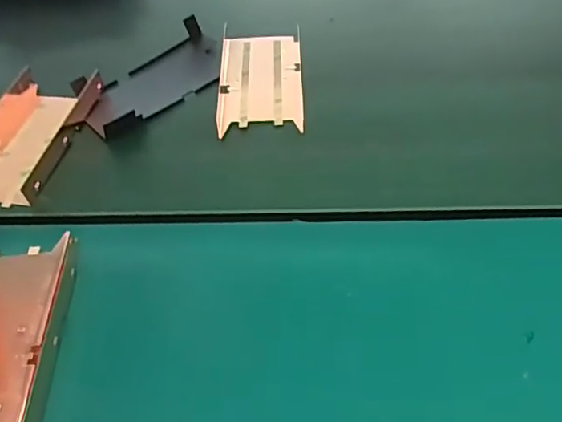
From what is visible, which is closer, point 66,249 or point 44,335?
point 44,335

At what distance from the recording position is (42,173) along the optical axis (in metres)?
0.469

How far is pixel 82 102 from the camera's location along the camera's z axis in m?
0.515

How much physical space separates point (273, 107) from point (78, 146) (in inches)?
7.81

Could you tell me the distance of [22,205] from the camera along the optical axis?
18.22 inches

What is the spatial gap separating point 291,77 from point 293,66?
1.6 cm

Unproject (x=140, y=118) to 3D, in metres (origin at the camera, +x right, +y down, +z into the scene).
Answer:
(-0.141, -0.093, 0.513)

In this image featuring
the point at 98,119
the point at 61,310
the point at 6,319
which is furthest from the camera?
the point at 98,119

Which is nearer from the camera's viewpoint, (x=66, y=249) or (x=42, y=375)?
(x=42, y=375)

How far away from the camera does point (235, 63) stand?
1.853 feet

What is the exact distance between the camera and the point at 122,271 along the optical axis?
0.483m

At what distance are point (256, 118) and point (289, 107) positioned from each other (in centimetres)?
3.5

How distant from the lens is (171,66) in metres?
0.586

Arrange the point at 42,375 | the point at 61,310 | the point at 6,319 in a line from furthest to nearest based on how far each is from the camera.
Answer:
the point at 6,319 > the point at 61,310 > the point at 42,375

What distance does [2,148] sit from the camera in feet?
1.695

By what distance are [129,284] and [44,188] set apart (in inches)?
4.62

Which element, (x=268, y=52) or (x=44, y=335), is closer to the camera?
(x=44, y=335)

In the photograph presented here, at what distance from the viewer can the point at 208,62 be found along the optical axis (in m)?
0.589

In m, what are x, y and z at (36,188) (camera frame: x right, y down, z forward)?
(-0.221, -0.020, 0.464)

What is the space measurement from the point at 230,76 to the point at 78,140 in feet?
0.560

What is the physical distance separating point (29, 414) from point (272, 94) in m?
0.359

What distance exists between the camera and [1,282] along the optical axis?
1.488 feet

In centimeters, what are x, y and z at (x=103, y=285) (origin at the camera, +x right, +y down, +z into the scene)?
(-16.0, 6.7, 46.0)
